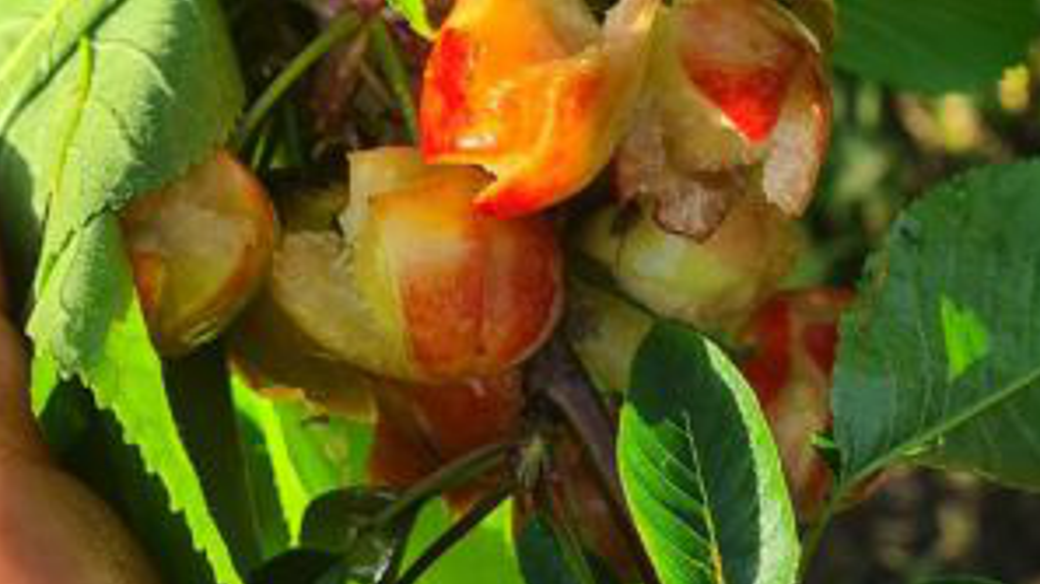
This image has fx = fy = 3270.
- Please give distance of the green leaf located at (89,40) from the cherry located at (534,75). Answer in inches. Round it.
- roughly 2 inches
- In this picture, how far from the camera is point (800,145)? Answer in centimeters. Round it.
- roughly 33 centimeters
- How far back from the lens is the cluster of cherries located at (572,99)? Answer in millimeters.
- roughly 321 millimeters
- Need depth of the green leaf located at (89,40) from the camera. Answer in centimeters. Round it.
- roughly 35 centimeters
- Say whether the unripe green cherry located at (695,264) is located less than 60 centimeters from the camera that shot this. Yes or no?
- yes
